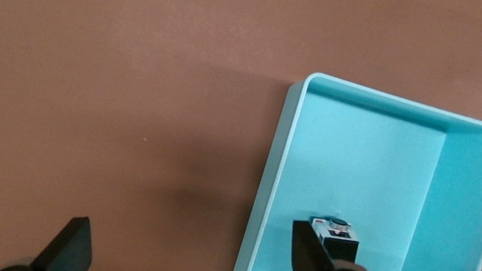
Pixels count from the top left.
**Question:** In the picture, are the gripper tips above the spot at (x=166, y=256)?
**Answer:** yes

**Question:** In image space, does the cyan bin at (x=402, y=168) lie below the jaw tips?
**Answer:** no

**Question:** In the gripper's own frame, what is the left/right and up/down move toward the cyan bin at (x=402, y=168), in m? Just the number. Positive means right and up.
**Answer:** [+0.261, -0.060]

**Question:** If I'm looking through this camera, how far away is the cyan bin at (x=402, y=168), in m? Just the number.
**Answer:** 0.453

